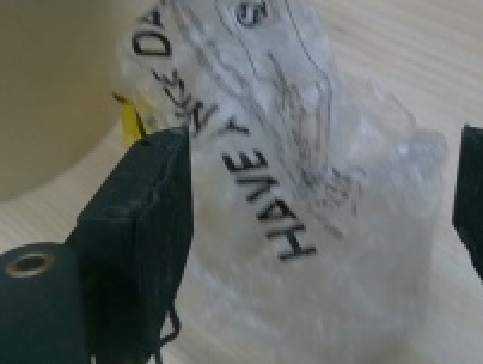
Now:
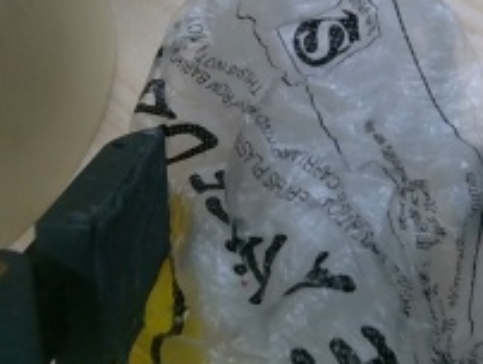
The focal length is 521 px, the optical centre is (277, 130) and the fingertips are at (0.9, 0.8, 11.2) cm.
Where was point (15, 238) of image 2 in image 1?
[71, 162]
